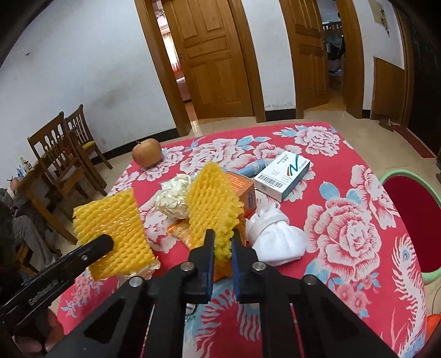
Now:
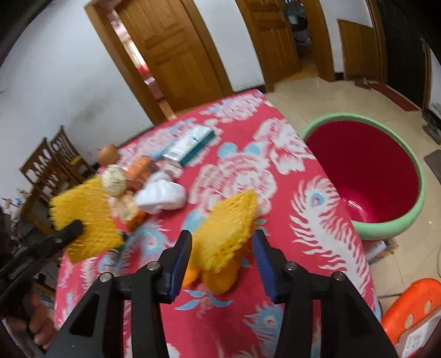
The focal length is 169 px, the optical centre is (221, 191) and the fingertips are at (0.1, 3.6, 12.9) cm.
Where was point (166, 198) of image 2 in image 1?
[296, 250]
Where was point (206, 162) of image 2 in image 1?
[309, 200]
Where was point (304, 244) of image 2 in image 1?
[400, 292]
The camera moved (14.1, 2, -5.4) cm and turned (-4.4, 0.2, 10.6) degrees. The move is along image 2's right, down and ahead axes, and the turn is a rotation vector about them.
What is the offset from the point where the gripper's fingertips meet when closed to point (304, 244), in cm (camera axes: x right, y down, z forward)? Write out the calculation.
In image 1: (400, 292)
Lens distortion: too large to triangulate
Estimated depth: about 13.6 cm
Right of the camera: about 7.7 cm
Down from the camera: about 4.9 cm
From the fingertips = (right, down, depth) - fingertips = (7.7, 4.9, 13.6) - (0.1, 3.6, 12.9) = (7.6, 1.3, 0.7) cm
Between the fingers? no
